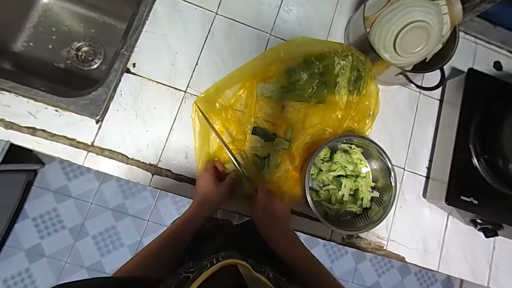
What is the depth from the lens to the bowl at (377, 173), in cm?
51.6
